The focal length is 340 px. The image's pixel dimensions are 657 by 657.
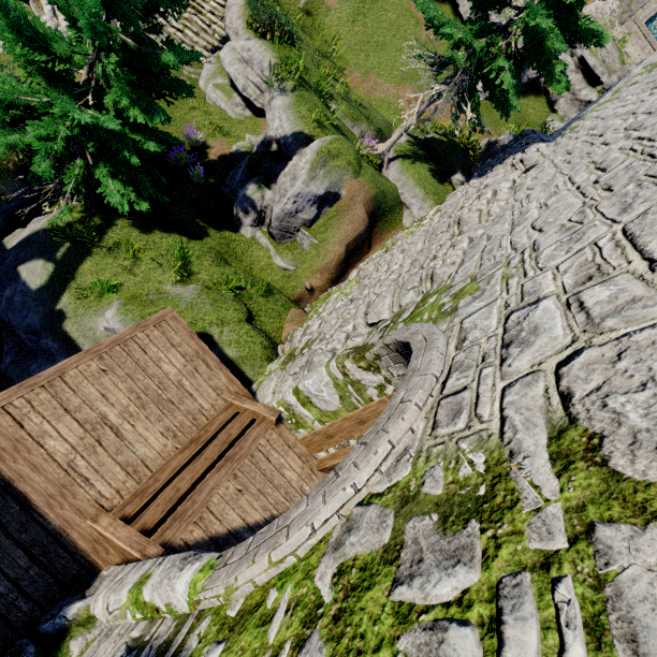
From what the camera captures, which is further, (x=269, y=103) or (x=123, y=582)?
(x=269, y=103)

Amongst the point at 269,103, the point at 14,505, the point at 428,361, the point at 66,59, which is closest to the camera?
the point at 428,361

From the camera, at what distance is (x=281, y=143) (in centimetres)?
978

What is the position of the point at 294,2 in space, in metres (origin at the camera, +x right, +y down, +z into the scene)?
(-1.54, -14.96, 15.88)

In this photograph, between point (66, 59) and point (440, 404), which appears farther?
point (66, 59)

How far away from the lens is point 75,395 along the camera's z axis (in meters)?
4.83

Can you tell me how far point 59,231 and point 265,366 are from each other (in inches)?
225

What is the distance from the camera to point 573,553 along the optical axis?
992mm

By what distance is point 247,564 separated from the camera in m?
2.08

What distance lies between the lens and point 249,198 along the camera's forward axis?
9466mm

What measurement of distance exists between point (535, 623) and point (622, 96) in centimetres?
1200

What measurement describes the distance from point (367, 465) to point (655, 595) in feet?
4.60

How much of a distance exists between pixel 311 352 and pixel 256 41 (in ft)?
36.8

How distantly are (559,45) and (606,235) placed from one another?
8858mm

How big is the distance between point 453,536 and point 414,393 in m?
1.12

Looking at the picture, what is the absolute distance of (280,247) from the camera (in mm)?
10013

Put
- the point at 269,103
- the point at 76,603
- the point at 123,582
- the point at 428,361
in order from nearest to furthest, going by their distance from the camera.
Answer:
the point at 428,361 → the point at 123,582 → the point at 76,603 → the point at 269,103

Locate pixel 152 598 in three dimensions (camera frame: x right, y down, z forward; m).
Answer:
(-1.32, 2.03, 2.59)

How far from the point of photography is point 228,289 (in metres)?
8.59

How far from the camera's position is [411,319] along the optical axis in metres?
4.86

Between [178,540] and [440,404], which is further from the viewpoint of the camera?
[178,540]

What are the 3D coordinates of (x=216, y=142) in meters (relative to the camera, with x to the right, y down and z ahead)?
(-3.59, -5.97, 11.08)

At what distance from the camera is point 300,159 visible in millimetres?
9035
